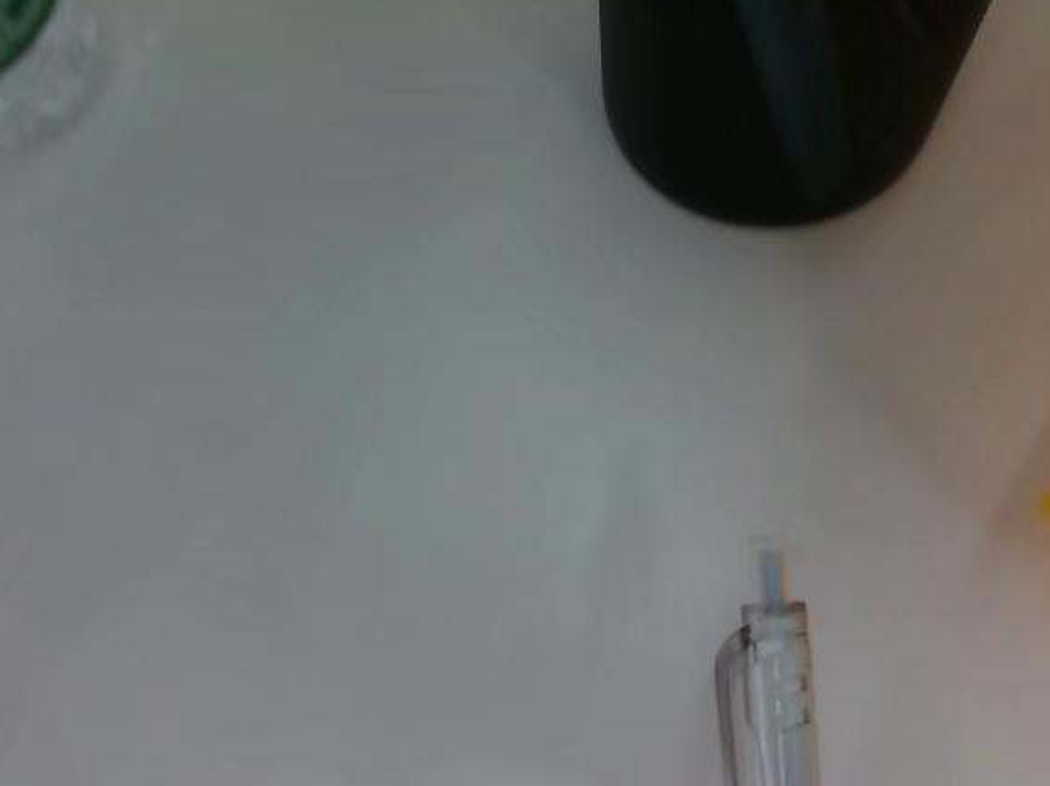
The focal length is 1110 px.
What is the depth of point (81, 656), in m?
0.240
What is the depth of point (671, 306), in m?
0.251
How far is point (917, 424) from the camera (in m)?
0.237
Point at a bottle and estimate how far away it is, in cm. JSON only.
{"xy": [785, 57], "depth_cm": 19.6}
